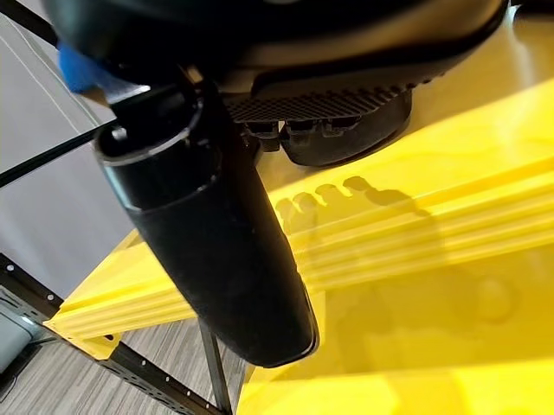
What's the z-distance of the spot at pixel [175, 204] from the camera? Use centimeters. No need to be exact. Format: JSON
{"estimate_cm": 5}
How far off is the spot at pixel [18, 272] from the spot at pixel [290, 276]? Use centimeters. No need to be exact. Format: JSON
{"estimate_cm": 40}
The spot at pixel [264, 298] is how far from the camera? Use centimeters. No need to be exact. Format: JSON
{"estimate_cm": 7}
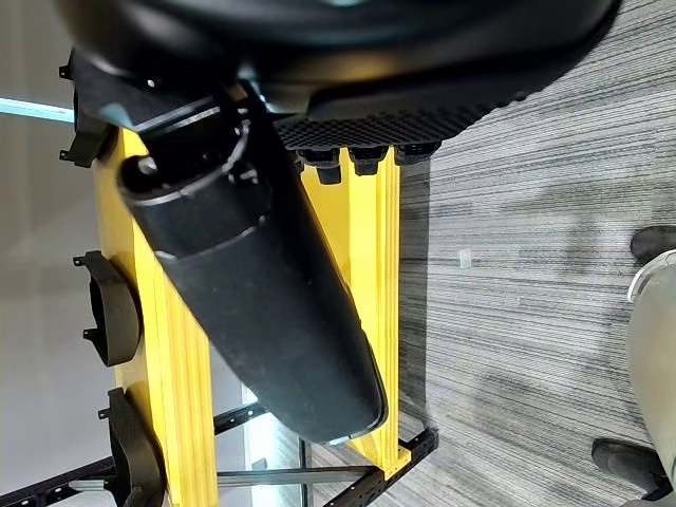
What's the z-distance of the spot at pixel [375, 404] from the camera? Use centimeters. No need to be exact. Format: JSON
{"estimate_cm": 8}
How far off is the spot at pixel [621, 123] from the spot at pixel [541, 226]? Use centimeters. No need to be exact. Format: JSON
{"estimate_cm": 19}
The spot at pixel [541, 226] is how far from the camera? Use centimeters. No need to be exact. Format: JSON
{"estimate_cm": 58}
